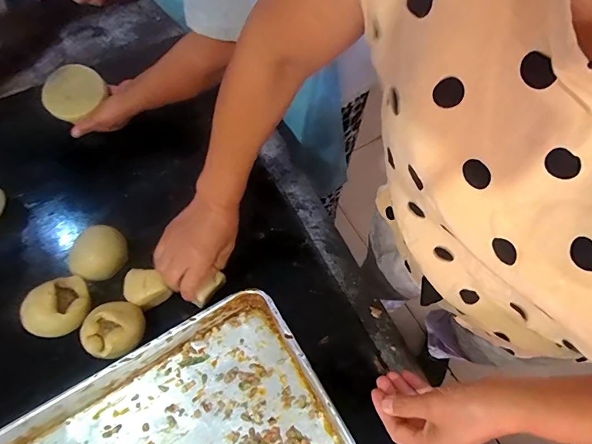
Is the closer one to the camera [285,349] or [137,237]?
[285,349]

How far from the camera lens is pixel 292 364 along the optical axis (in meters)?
0.519

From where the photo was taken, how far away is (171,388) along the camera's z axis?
530 millimetres

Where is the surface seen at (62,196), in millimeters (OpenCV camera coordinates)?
(-390, -43, 693)

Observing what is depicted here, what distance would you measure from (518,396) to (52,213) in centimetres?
70.8

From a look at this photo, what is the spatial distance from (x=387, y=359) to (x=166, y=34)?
2.557 feet

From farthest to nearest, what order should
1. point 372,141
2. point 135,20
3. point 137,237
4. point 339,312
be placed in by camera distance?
point 372,141 > point 135,20 > point 137,237 > point 339,312

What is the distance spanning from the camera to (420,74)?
0.212 m

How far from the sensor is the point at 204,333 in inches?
21.63

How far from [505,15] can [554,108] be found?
0.055 m

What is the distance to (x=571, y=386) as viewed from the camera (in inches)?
11.46

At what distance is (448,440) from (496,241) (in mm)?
188

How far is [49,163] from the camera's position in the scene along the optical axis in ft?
2.363

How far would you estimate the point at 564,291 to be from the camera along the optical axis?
217 millimetres

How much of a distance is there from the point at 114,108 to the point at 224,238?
0.322m

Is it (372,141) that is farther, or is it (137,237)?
(372,141)

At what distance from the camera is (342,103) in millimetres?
721

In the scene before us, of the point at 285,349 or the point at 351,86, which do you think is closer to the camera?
the point at 285,349

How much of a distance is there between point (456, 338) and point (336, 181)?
1.569 feet

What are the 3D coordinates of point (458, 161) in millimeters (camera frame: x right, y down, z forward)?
(103, -39, 234)

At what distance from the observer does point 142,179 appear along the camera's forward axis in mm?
688

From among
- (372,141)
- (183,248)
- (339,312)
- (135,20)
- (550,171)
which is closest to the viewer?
(550,171)

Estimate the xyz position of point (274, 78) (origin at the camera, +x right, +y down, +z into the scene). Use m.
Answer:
(-0.020, -0.141, 0.380)
